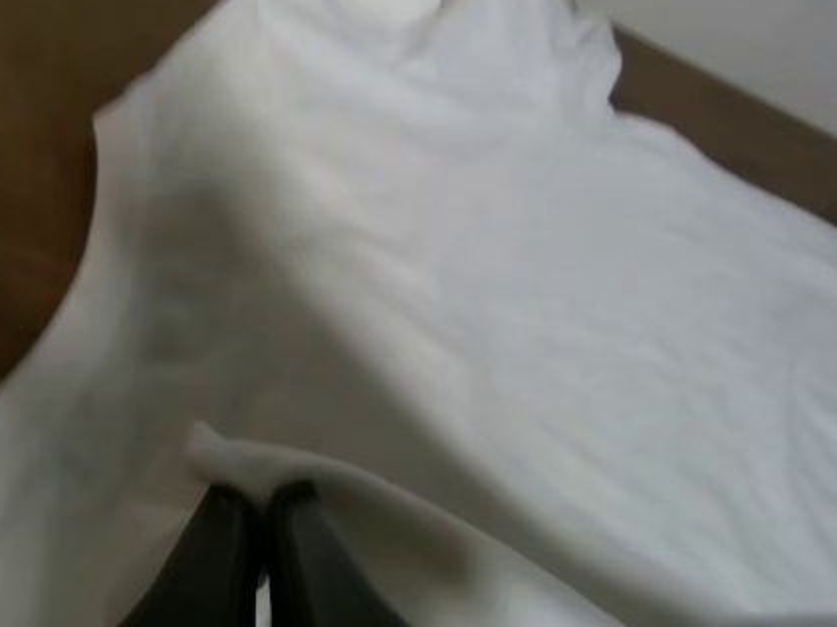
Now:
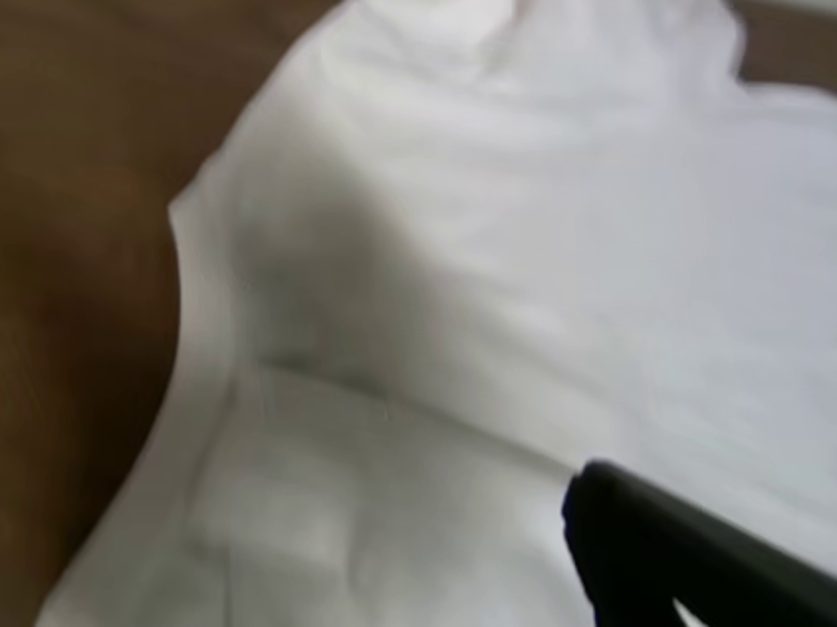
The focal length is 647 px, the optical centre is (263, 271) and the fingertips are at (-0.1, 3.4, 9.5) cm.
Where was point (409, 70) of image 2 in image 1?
[338, 36]
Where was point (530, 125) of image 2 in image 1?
[434, 107]
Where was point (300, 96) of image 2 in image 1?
[234, 38]
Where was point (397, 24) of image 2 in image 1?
out of view
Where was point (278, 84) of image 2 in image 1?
[215, 23]
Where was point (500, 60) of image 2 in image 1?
[421, 44]
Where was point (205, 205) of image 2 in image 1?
[130, 119]
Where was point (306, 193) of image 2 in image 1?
[224, 128]
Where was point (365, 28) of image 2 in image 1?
out of view
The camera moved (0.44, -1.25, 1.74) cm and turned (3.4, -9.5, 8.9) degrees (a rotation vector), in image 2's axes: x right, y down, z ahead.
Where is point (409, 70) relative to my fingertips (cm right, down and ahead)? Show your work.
Same point in image 1: (338, 36)
Lens distortion: small
With the camera's turn undone = (338, 36) rotated by (-3.4, 9.5, -8.9) degrees = (411, 55)
Disparity in y = 55 - 70 = -15 px
Pixels from centre = 55 - 271 = -216 px
Depth = (focal length * move down - pixels from centre * move ahead) / disparity = (647 * (-1.25) - (-216) * 1.74) / (-15) = (-808.75 - (-375.84)) / (-15) = -432.91 / (-15) = 28.9 cm
Right of the camera = (x - centre x) * depth / focal length = (409 - 263) * 28.9 / 647 = 6.5 cm
Down from the camera = (y - centre y) * depth / focal length = (70 - 271) * 28.9 / 647 = -9.0 cm
Offset = (right, down, depth) - fingertips = (6.5, -9.0, 28.9) - (-0.1, 3.4, 9.5) = (6.6, -12.4, 19.4) cm
Between the fingers? no
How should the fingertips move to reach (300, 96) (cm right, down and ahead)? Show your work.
Same point in image 1: (234, 38)
Lens distortion: small
With the camera's turn undone = (234, 38) rotated by (-3.4, 9.5, -8.9) degrees = (308, 79)
Disparity in y = 79 - 96 = -17 px
Pixels from centre = 79 - 271 = -192 px
Depth = (focal length * move down - pixels from centre * move ahead) / disparity = (647 * (-1.25) - (-192) * 1.74) / (-17) = (-808.75 - (-334.08)) / (-17) = -474.67 / (-17) = 27.9 cm
Right of the camera = (x - centre x) * depth / focal length = (300 - 263) * 27.9 / 647 = 1.6 cm
Down from the camera = (y - centre y) * depth / focal length = (96 - 271) * 27.9 / 647 = -7.5 cm
Offset = (right, down, depth) - fingertips = (1.6, -7.5, 27.9) - (-0.1, 3.4, 9.5) = (1.7, -10.9, 18.4) cm
Between the fingers? no
